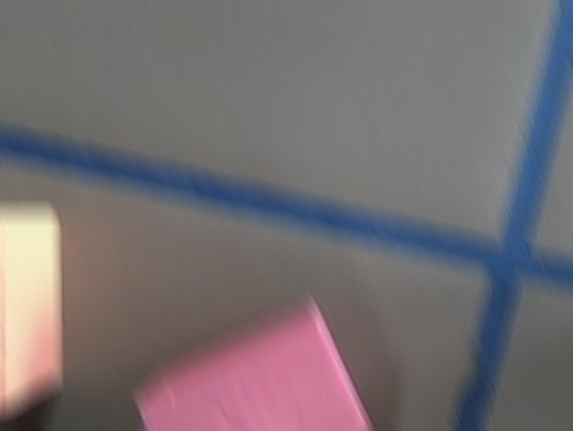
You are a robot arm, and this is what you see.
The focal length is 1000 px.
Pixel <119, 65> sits 14.0 in from the camera.
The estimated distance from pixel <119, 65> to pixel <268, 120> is 2.3 in.
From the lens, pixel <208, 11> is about 14.0 in away.
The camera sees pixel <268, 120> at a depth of 13.9 in.
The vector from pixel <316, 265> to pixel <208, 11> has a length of 3.9 in.
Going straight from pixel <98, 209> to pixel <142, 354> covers 2.1 in.
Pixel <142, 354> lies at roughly 14.0 in from the camera.
